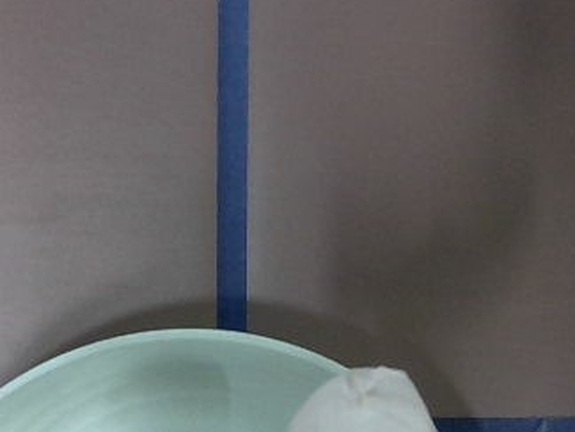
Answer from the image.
Camera-to-point at 433,118 range (cm)? No need to be exact.
27 centimetres

I'm wondering how far the point at 371,381 is from the point at 405,130. Answer in cm. No need to be exact.
12 centimetres

Depth estimate for the off-white bun at 366,424, please. Answer in cm. No need to be exact.
17 centimetres

What distance is the point at 371,381 from the camera at (cm)? No need to be exact.
18 centimetres

Need depth of the point at 421,260 from the camera. Answer in cm. No need to be exact.
28 centimetres

is the point at 405,130 further away than 50 centimetres from cam
nope

Estimate how far from the lens the point at 391,43 is. Answer in cm. No need to be exact.
27 centimetres

depth of the point at 385,171
Answer in cm. No need to be exact.
27 centimetres

